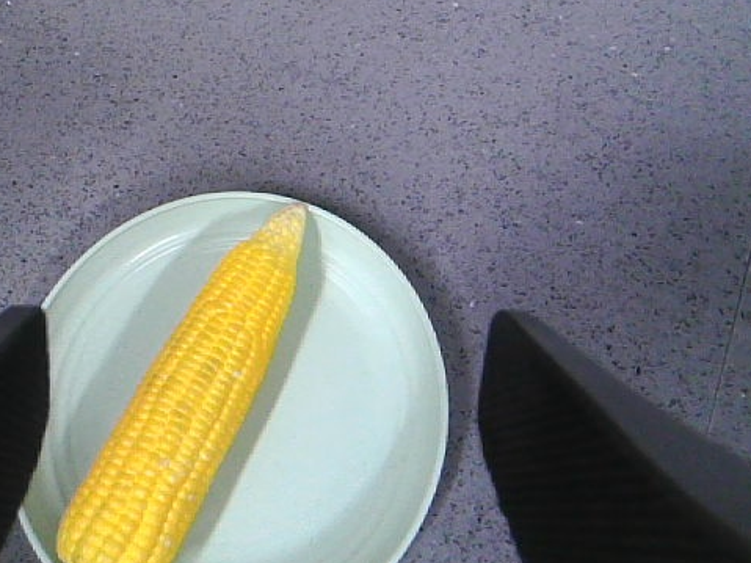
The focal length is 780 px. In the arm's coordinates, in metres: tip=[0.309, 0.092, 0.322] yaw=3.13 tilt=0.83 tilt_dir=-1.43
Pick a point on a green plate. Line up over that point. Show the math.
Green plate: at (325, 485)
Where the gripper would land: (345, 485)
Gap right in the image ≈ -0.009 m
Gap up in the image ≈ 0.000 m
Image right, in the arm's axes = (cos(yaw), sin(yaw)) = (cos(3.13), sin(3.13)) = (-1.000, 0.012)
Image up, in the arm's axes = (-sin(yaw), cos(yaw)) = (-0.012, -1.000)
Move = gap right × image right + gap up × image up = -0.009 × (-1.000, 0.012) + 0.000 × (-0.012, -1.000) = (0.009, 0.000) m
Goal = tip + move = (0.309, 0.092) + (0.009, 0.000) = (0.318, 0.092) m
Distance to move = √(0.009² + 0.000²) = 0.009 m
Lined up before moving (within 0.02 m)? 0.009 < 0.02, so yes
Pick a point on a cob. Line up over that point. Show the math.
Cob: at (137, 502)
Where the gripper would land: (345, 485)
Gap right in the image ≈ -0.079 m
Gap up in the image ≈ -0.010 m
Image right, in the arm's axes = (cos(yaw), sin(yaw)) = (cos(3.13), sin(3.13)) = (-1.000, 0.012)
Image up, in the arm's axes = (-sin(yaw), cos(yaw)) = (-0.012, -1.000)
Move = gap right × image right + gap up × image up = -0.079 × (-1.000, 0.012) + (-0.010) × (-0.012, -1.000) = (0.079, 0.009) m
Goal = tip + move = (0.309, 0.092) + (0.079, 0.009) = (0.388, 0.101) m
Distance to move = √(0.079² + 0.009²) = 0.080 m
Lined up before moving (within 0.02 m)? 0.080 ≥ 0.02, so no
